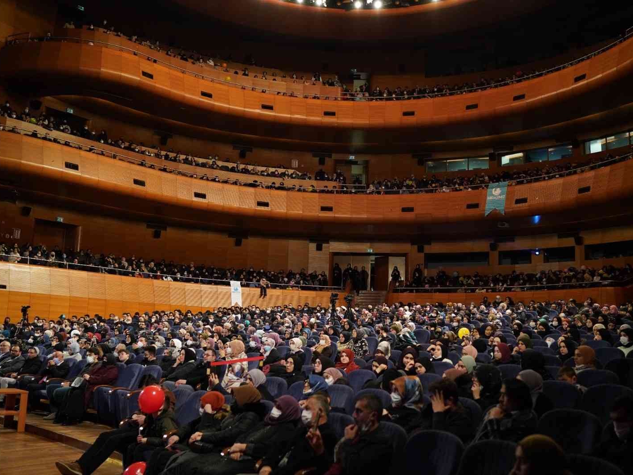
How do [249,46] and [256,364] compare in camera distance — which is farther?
[249,46]

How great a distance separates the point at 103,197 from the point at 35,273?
4.29 metres

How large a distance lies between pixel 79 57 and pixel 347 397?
17055 mm

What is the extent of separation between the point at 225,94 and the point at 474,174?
10.8 m

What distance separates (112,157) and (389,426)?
17.7m

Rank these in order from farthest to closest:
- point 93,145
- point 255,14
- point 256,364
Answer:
point 255,14 > point 93,145 > point 256,364

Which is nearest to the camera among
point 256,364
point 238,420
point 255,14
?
point 238,420

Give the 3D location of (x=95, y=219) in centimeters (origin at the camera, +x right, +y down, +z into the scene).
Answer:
(-820, -66, 2071)

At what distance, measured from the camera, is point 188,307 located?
1896 centimetres

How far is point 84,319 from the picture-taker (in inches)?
564

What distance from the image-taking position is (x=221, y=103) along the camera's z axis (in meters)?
21.3

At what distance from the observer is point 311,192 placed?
22.4 metres

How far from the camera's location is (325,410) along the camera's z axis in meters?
3.71

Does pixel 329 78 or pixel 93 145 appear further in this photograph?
pixel 329 78

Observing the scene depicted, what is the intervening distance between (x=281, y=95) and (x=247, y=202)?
184 inches

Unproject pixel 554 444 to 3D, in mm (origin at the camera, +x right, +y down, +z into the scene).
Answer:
(964, 839, 2246)

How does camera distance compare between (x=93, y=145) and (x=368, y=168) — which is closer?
(x=93, y=145)

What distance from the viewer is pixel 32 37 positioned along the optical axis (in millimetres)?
18721

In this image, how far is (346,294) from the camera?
19086mm

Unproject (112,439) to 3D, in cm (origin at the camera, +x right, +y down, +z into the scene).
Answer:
(-174, 172, 476)

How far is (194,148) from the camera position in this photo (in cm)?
2362

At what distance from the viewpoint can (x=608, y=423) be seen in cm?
322

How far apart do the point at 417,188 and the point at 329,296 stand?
18.2 ft
